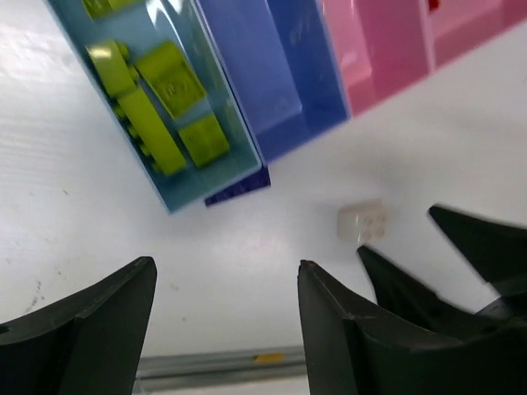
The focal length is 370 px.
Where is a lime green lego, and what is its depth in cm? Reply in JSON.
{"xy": [165, 69], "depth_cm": 25.7}
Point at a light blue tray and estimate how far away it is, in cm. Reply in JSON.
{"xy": [147, 23], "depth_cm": 26.2}
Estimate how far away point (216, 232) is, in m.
0.346
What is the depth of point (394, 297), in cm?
23.3
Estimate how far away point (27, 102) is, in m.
0.260
